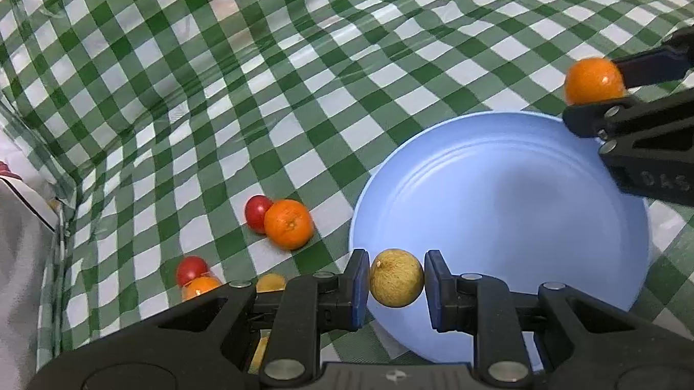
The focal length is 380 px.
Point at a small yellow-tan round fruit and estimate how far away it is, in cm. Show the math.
Location: (396, 277)
Opposite edges: (396, 249), (396, 308)
Apparent size = 308 - 249 = 59 px
Actual size ≈ 2.4 cm
Depth = focal length × actual size / apparent size = 380 × 2.4 / 59 = 15.5 cm
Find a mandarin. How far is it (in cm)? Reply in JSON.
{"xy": [594, 81], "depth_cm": 17.4}
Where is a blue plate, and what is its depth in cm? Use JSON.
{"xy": [501, 194], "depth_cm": 27.2}
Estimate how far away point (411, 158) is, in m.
0.295
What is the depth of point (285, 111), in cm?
39.7
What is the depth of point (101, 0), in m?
0.348
